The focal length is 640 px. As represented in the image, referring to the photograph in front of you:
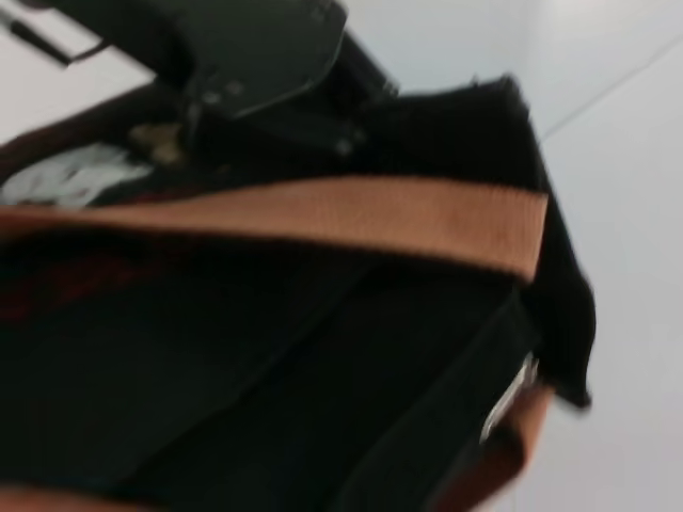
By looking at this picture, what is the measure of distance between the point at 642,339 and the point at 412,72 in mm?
430

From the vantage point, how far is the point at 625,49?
83.2cm

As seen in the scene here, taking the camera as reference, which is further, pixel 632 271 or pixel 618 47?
pixel 618 47

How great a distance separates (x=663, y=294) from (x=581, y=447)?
18.5 centimetres

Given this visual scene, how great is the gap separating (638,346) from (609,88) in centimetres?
33.9

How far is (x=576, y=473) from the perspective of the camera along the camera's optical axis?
0.59 m

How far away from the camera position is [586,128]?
2.538ft

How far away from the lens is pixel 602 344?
644 millimetres

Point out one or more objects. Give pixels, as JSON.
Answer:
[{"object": "strap", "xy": [320, 220]}]

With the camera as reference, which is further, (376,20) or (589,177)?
(376,20)

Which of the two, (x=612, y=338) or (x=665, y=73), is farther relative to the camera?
(x=665, y=73)

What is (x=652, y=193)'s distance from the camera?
2.375 ft

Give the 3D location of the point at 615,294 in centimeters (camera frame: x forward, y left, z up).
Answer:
(66.7, -27.3, -3.8)

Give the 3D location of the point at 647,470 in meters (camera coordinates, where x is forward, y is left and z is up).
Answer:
(0.586, -0.268, -0.192)

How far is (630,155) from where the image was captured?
751 millimetres

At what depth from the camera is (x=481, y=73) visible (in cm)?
82.9

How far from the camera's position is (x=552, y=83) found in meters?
0.81

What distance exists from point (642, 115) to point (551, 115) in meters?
0.11
